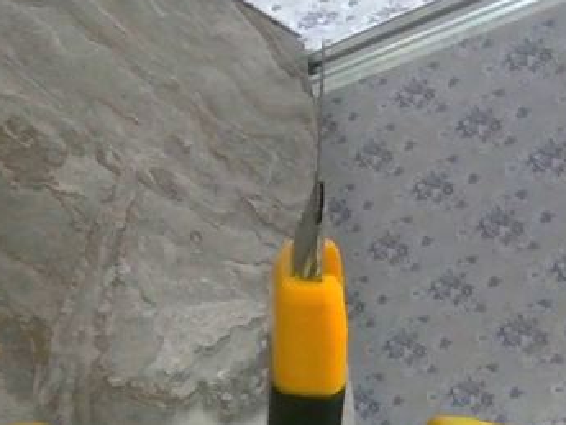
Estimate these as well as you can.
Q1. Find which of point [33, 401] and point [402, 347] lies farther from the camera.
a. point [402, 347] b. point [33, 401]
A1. a

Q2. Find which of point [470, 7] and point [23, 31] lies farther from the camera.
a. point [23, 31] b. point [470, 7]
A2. b

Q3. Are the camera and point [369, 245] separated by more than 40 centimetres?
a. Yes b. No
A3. a

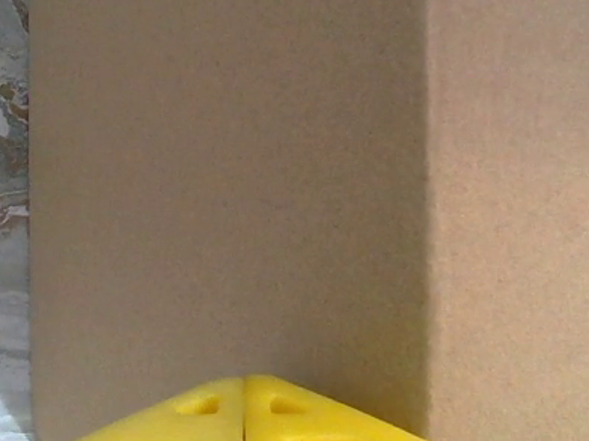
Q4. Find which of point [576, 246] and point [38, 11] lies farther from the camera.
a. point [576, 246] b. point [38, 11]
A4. b

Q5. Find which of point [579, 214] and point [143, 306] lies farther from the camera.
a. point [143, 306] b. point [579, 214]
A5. a

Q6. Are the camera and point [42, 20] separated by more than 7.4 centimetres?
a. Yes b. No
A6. a

